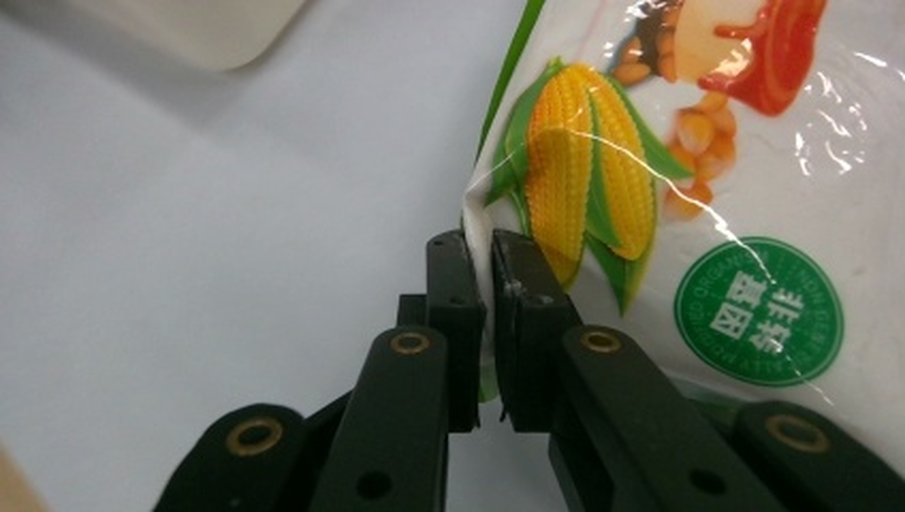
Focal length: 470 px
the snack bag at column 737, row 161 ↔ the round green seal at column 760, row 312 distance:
29 millimeters
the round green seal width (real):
30 millimeters
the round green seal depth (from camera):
85 millimeters
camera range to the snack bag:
88 millimeters
